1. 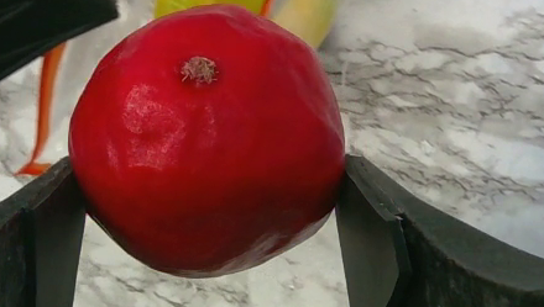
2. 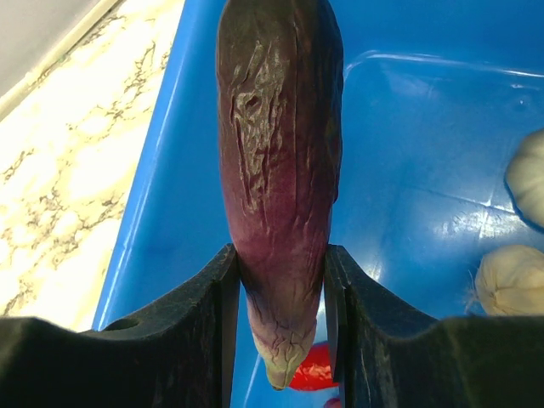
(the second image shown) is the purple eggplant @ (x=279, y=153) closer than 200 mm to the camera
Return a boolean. true
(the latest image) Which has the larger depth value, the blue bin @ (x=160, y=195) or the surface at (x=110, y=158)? the surface at (x=110, y=158)
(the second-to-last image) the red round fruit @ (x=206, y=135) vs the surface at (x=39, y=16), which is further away The surface at (x=39, y=16) is further.
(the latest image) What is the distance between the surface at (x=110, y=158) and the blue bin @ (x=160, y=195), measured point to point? It's about 241 mm.
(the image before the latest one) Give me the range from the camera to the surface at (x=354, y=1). That's 406 mm.
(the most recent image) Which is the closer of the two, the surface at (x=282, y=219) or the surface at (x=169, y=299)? It's the surface at (x=169, y=299).
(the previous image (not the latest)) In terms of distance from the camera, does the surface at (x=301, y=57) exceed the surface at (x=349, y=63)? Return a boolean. false
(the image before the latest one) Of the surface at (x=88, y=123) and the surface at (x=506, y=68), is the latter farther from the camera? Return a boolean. true
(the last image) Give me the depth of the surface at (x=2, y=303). 459 mm or so.
